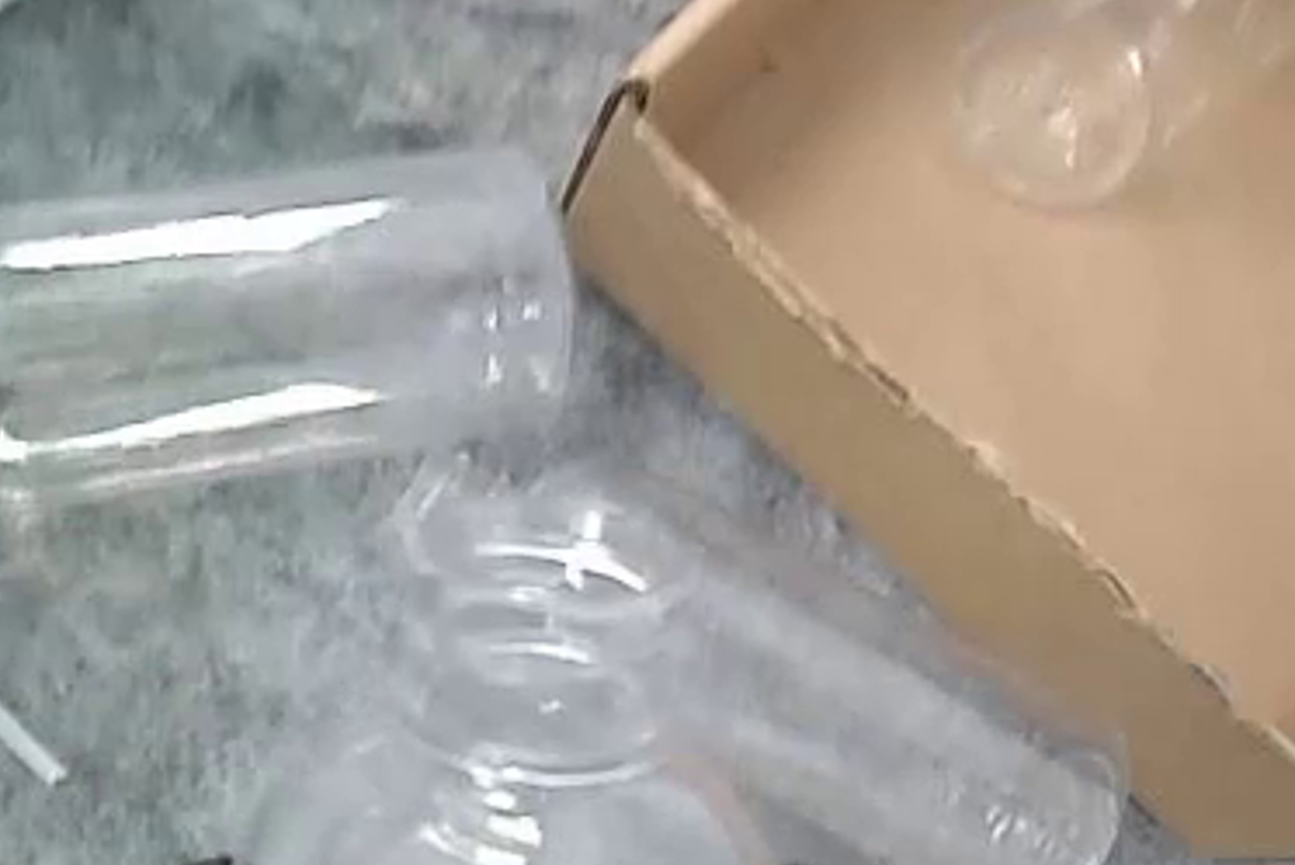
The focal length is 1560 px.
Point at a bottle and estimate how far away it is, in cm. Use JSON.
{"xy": [81, 349], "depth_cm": 24.0}
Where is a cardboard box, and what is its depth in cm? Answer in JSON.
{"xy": [1248, 446], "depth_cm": 28.5}
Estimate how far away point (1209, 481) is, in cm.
28.2
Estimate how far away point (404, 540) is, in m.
0.250
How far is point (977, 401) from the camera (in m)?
0.276
